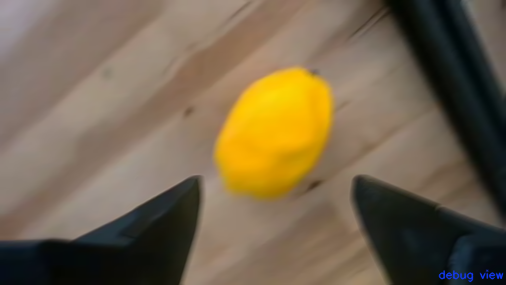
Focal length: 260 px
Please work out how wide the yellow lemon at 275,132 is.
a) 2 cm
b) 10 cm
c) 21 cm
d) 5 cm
d) 5 cm
